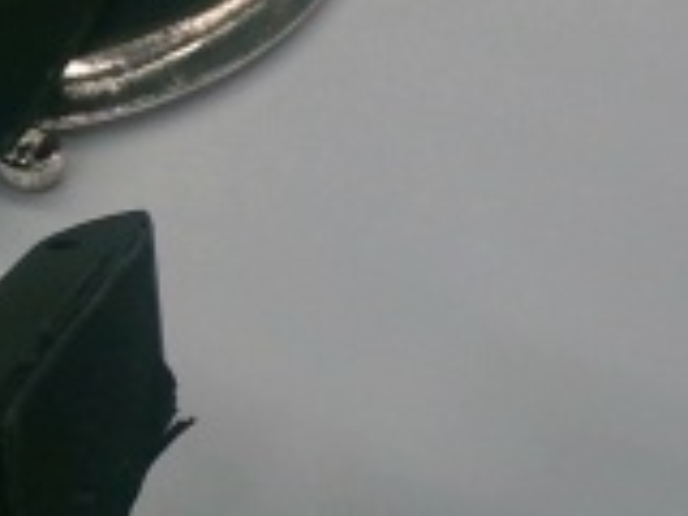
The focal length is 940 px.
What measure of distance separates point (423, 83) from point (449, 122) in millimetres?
14

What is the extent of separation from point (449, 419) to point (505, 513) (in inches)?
0.72

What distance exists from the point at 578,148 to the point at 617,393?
6.4 centimetres

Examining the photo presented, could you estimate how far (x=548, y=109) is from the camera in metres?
0.215

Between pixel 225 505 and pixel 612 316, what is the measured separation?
8.1 centimetres

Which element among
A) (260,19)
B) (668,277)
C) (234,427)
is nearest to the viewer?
(234,427)

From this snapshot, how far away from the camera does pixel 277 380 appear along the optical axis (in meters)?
0.161

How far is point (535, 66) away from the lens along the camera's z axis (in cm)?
22.5

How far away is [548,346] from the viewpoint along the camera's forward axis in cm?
17.1

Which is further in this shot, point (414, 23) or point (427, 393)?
point (414, 23)

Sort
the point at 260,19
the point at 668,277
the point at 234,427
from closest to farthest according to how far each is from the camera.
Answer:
the point at 234,427, the point at 668,277, the point at 260,19

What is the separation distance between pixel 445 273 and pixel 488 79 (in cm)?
6.2

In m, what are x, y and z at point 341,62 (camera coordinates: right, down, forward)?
(0.000, -0.046, 0.217)

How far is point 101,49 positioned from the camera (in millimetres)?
197

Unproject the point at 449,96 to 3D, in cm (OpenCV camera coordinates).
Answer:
(2.5, -3.7, 21.4)

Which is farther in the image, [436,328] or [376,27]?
[376,27]

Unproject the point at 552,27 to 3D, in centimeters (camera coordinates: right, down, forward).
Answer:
(5.4, -6.0, 23.6)

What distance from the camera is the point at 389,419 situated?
0.158 metres

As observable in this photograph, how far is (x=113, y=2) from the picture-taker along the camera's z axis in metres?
0.208

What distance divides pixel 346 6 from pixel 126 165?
7.5 cm

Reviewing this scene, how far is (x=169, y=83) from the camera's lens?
0.200 meters

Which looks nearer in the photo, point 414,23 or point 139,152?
point 139,152

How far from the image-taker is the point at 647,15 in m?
0.245
